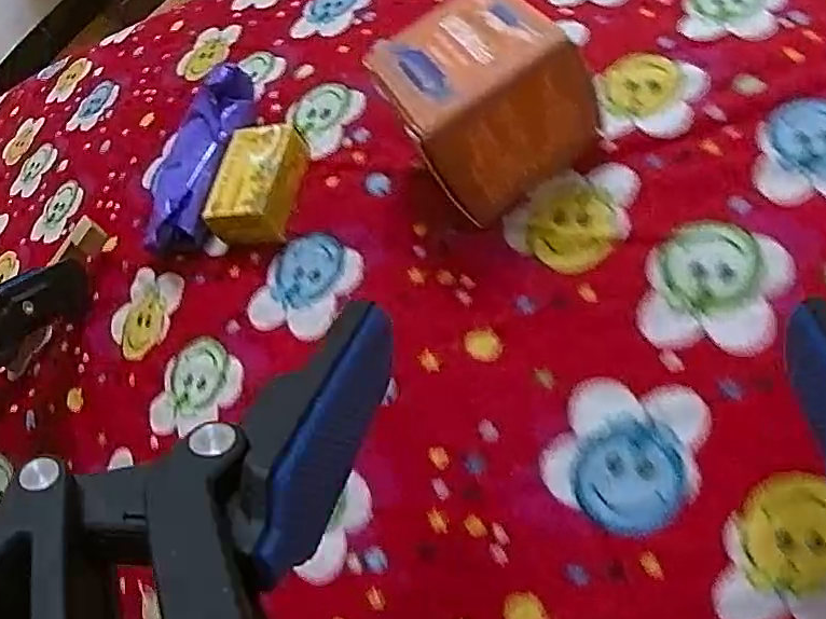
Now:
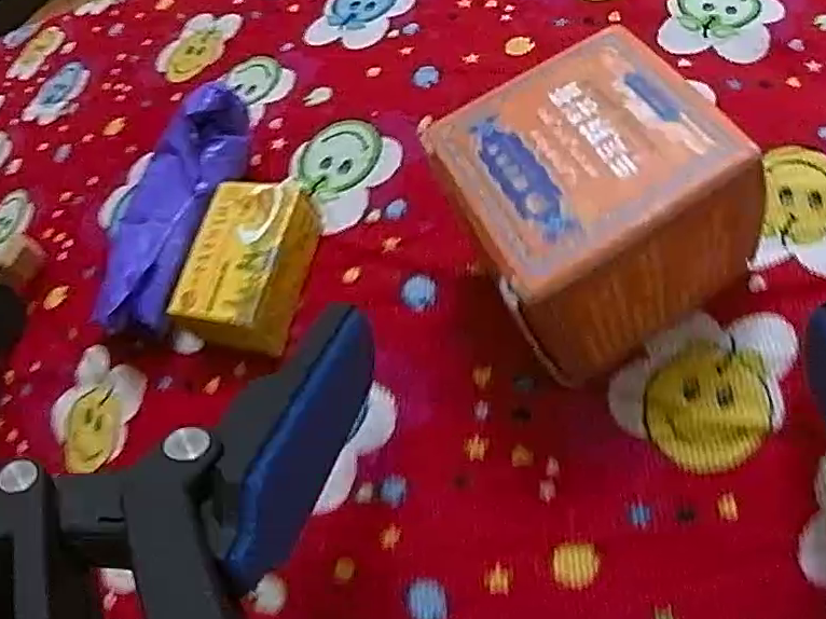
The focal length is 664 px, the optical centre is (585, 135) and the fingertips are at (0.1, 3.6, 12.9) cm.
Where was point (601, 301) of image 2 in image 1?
[478, 142]
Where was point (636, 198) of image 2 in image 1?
[489, 71]
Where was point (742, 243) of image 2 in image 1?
[588, 114]
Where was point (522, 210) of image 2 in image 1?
[422, 89]
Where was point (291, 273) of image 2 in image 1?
[289, 183]
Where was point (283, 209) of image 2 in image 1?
[281, 139]
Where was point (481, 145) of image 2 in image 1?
[399, 59]
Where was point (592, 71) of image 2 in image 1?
[467, 6]
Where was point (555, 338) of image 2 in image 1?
[451, 172]
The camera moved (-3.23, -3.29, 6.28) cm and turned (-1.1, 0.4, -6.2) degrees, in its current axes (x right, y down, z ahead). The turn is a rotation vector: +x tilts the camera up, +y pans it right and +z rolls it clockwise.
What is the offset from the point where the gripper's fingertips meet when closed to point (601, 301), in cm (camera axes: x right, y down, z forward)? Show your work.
Match in image 1: (478, 142)
Lens distortion: small
Without the rotation = (478, 142) rotated by (1.1, -0.4, 6.2) degrees = (474, 117)
Disparity in y = 117 − 301 = -184 px
Pixels from centre = 117 − 135 = -18 px
Depth = (focal length × move down − pixels from centre × move ahead) / disparity = (664 × (-3.29) − (-18) × 6.28) / (-184) = (-2184.56 − (-113.04)) / (-184) = -2071.52 / (-184) = 11.3 cm
Right of the camera = (x − centre x) × depth / focal length = (601 − 585) × 11.3 / 664 = 0.3 cm
Down from the camera = (y − centre y) × depth / focal length = (301 − 135) × 11.3 / 664 = 2.8 cm
From the fingertips = (right, down, depth) − fingertips = (0.3, 2.8, 11.3) − (0.1, 3.6, 12.9) = (0.2, -0.8, -1.6) cm
Would the fingertips close on that exact spot? maybe
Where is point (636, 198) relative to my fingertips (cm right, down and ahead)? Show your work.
Match in image 1: (489, 71)
Lens distortion: small
Without the rotation = (489, 71) rotated by (1.1, -0.4, 6.2) degrees = (492, 48)
Disparity in y = 48 − 198 = -150 px
Pixels from centre = 48 − 135 = -87 px
Depth = (focal length × move down − pixels from centre × move ahead) / disparity = (664 × (-3.29) − (-87) × 6.28) / (-150) = (-2184.56 − (-546.36)) / (-150) = -1638.2 / (-150) = 10.9 cm
Right of the camera = (x − centre x) × depth / focal length = (636 − 585) × 10.9 / 664 = 0.8 cm
Down from the camera = (y − centre y) × depth / focal length = (198 − 135) × 10.9 / 664 = 1.0 cm
From the fingertips = (right, down, depth) − fingertips = (0.8, 1.0, 10.9) − (0.1, 3.6, 12.9) = (0.7, -2.6, -2.0) cm
Would the fingertips close on that exact spot? no
